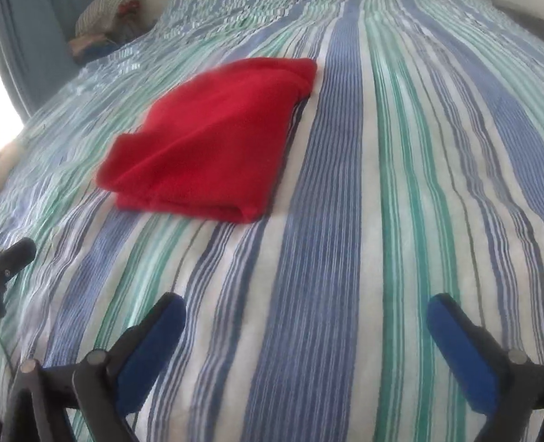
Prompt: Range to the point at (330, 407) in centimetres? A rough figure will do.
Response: 12

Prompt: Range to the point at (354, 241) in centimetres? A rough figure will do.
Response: 17

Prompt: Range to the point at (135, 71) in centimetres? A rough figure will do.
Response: 62

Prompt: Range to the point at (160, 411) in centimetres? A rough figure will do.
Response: 13

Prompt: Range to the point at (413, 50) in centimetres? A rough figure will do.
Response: 33

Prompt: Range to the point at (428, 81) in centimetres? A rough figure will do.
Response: 27

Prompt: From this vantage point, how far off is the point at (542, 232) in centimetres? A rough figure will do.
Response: 14

